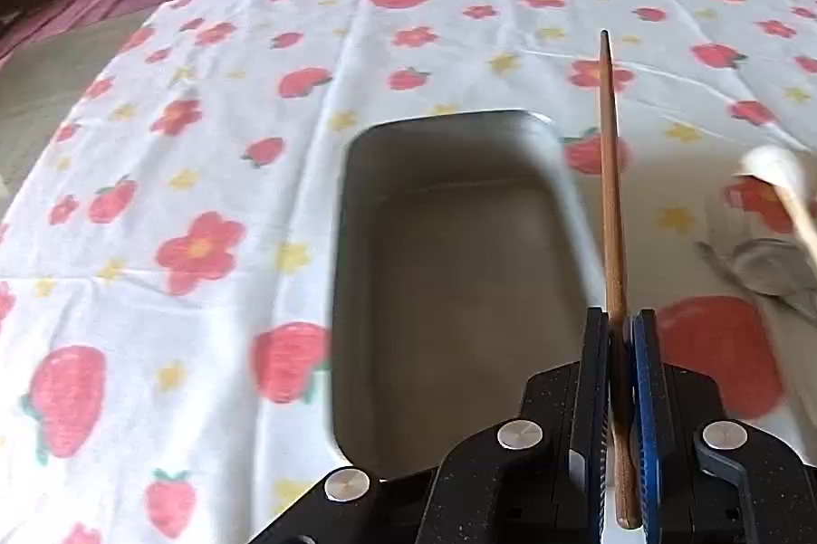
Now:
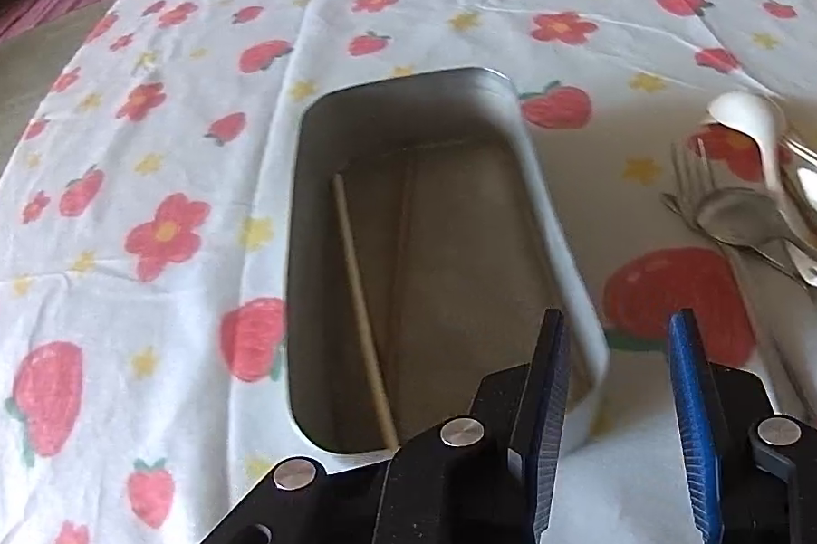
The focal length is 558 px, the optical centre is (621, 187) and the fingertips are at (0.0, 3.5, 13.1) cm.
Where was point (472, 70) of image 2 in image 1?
[515, 112]
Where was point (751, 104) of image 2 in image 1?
[783, 157]
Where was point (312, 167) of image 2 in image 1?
[353, 197]
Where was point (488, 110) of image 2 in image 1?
[530, 153]
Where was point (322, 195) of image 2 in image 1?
[361, 225]
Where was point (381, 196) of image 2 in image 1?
[419, 230]
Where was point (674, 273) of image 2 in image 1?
[706, 321]
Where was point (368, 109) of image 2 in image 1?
[411, 145]
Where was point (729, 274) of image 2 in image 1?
[759, 324]
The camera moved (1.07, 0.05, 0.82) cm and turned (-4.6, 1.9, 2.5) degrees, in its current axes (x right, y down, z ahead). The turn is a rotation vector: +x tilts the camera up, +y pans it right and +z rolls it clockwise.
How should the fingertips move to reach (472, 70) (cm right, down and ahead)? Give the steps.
Same point in image 1: (515, 112)
Lens distortion: too large to triangulate
Depth by eye: about 30.6 cm
Right of the camera: about -8.5 cm
Down from the camera: about -6.7 cm
From the fingertips = (right, down, depth) - fingertips = (-8.5, -6.7, 30.6) - (0.0, 3.5, 13.1) = (-8.5, -10.2, 17.5) cm
Would closing now pinch that exact spot? no
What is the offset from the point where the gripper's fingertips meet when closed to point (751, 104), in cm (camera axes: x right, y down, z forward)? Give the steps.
Same point in image 1: (783, 157)
Lens distortion: too large to triangulate
Depth by eye: about 35.5 cm
Right of the camera: about 8.5 cm
Down from the camera: about -5.4 cm
From the fingertips = (right, down, depth) - fingertips = (8.5, -5.4, 35.5) - (0.0, 3.5, 13.1) = (8.5, -8.9, 22.4) cm
Would closing now pinch that exact spot? no
